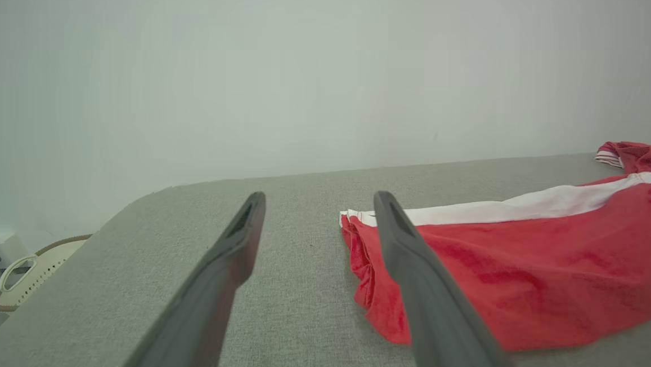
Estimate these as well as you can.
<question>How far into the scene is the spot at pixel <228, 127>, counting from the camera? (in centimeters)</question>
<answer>That's 57.5 centimeters.</answer>
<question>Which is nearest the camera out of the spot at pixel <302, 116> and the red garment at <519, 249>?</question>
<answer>Looks like the red garment at <519, 249>.</answer>
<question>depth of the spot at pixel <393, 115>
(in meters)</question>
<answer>Approximately 0.597 meters.</answer>
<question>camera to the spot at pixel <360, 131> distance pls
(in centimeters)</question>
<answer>It's roughly 60.4 centimeters from the lens.</answer>
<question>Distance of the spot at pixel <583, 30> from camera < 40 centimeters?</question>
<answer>No.</answer>
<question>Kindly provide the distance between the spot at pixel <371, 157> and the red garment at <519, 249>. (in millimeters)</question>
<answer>That's roughly 420 millimeters.</answer>
